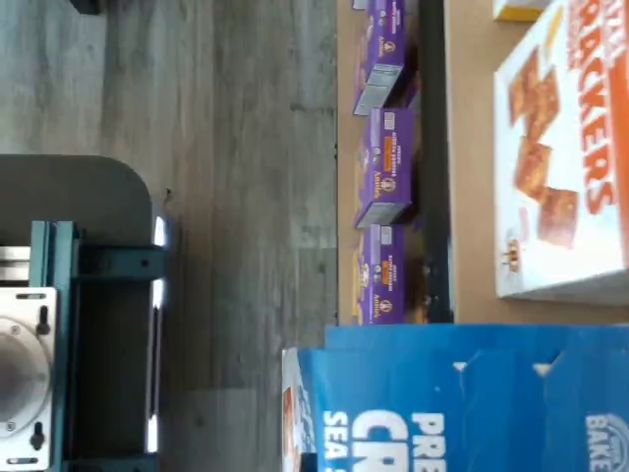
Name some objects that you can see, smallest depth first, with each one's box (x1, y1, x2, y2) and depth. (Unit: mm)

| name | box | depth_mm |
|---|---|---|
| white and orange cracker box | [494, 0, 629, 305] | 272 |
| purple box | [354, 225, 405, 324] | 812 |
| purple box | [355, 108, 415, 228] | 837 |
| purple box | [354, 0, 406, 116] | 868 |
| purple box | [404, 72, 421, 113] | 1012 |

